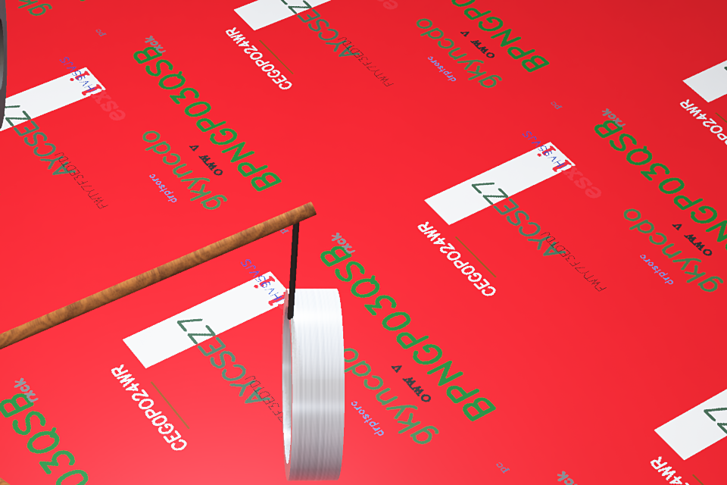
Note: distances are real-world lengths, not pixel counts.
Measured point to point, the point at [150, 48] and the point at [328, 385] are 0.6 metres apart.
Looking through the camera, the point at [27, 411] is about 1.2 metres away.
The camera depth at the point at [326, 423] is 0.9 metres.
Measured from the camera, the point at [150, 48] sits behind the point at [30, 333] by 0.6 metres.
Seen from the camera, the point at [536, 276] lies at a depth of 1.4 metres.
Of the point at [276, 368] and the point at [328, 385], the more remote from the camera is the point at [276, 368].
